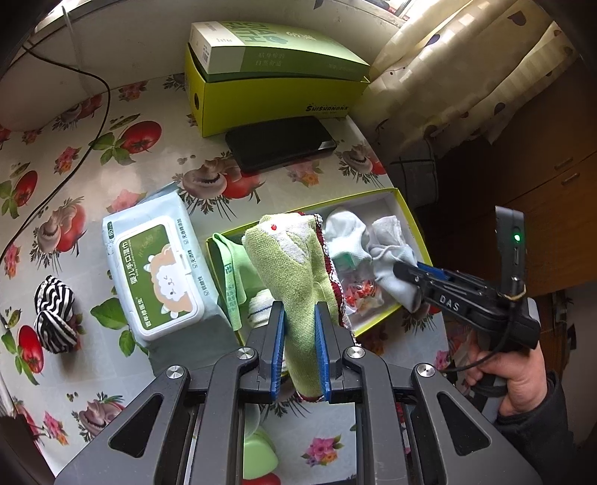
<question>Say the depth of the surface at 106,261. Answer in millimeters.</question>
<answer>approximately 199 millimeters</answer>
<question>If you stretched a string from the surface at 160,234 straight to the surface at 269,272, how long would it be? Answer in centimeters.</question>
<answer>approximately 11.9 centimeters</answer>
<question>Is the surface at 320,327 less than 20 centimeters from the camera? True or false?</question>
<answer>true</answer>
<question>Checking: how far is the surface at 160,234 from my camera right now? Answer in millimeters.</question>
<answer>approximately 172 millimeters</answer>
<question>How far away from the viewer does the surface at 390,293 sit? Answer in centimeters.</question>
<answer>approximately 26.1 centimeters</answer>
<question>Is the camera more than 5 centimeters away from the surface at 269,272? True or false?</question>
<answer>true</answer>
